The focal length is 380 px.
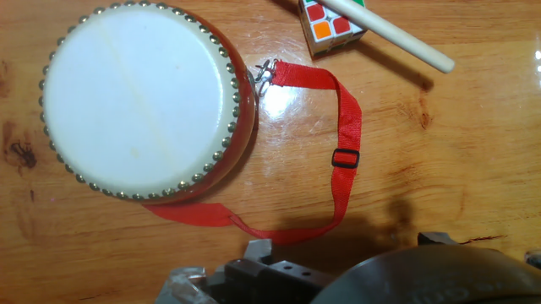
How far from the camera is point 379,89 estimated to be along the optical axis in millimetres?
422

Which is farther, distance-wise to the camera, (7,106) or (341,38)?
(7,106)

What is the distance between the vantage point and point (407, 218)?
425 mm

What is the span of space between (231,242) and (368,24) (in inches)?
10.42

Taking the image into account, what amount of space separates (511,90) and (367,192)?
193 millimetres

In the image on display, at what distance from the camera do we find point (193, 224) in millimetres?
417

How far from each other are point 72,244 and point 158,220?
3.83 inches

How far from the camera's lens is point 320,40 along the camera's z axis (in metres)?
0.365

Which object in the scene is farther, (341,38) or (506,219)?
(506,219)

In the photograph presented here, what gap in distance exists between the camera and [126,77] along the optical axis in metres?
0.307

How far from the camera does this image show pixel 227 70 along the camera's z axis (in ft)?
1.029

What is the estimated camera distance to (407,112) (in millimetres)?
422

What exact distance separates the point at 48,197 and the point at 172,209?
13.9cm

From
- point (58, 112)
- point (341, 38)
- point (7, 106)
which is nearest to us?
point (58, 112)

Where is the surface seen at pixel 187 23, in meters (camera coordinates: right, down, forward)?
(-0.072, -0.107, 0.311)

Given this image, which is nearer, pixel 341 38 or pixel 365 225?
pixel 341 38

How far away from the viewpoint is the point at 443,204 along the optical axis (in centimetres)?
42.4

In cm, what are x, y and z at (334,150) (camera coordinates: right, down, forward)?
(6.4, -0.4, 42.1)

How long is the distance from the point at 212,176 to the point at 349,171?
0.520 feet

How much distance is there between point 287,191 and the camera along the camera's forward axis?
0.425 m

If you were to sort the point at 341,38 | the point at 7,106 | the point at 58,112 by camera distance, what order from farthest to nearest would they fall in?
the point at 7,106 > the point at 341,38 > the point at 58,112

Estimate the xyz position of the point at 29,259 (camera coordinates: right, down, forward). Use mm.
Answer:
(-271, 116, 422)

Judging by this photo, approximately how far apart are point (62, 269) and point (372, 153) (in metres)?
0.364
